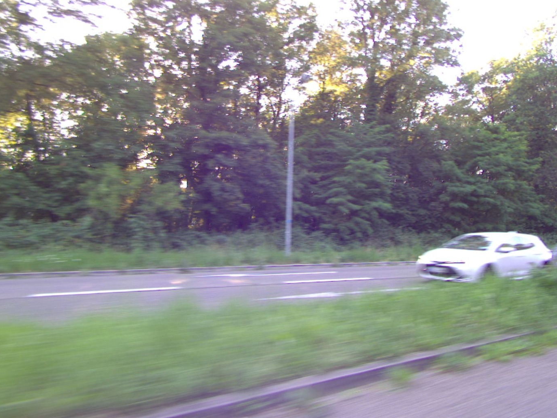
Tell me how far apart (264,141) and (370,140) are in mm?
8546

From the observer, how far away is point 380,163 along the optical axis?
76.7 feet

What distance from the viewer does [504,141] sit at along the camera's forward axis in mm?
31399

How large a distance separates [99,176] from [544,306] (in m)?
16.6

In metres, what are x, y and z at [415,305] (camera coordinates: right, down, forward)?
(1.89, 1.29, 5.63)

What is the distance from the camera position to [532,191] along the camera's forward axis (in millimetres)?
38536

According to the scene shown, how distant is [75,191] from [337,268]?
13.7 m

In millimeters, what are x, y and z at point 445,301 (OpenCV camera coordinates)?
(2441, 1307, 5967)

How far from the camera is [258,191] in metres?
23.6

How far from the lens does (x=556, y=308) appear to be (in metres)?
6.53

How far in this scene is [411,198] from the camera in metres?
29.7

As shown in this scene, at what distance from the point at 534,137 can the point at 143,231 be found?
125 ft

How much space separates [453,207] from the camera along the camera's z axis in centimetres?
3008

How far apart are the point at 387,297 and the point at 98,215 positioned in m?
14.6

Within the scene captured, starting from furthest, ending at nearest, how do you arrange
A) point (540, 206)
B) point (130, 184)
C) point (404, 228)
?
point (540, 206) > point (404, 228) > point (130, 184)

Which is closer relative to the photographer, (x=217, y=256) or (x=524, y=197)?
(x=217, y=256)

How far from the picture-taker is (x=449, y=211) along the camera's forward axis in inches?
1160

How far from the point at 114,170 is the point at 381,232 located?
55.6ft

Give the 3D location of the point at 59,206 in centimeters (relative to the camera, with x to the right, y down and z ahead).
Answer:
(-1032, -11, 1821)

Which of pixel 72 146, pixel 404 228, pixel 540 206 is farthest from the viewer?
pixel 540 206

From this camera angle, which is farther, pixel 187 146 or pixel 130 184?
pixel 187 146

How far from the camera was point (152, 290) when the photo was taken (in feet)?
28.2

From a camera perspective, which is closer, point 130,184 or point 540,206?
point 130,184
